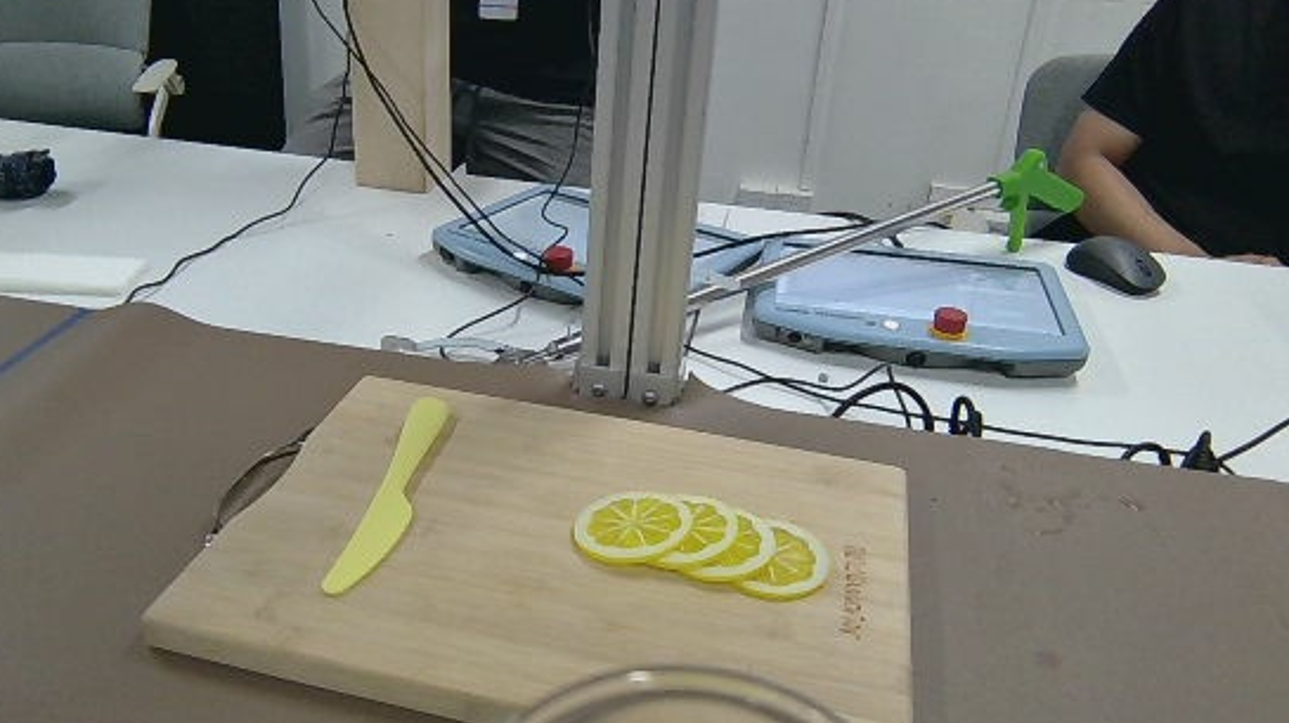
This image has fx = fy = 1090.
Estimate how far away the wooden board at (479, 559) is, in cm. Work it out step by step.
Actual span ≈ 32.4 cm
Endpoints: (238, 519), (907, 630)
Span in pixels = sqrt((907 - 238)^2 + (630 - 519)^2) = 678 px
Distance = focal length * actual span / span in pixels = 1090 * 32.4 / 678 = 52.1 cm
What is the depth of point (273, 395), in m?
0.688
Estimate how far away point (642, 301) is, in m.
0.653
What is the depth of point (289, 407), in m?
0.675
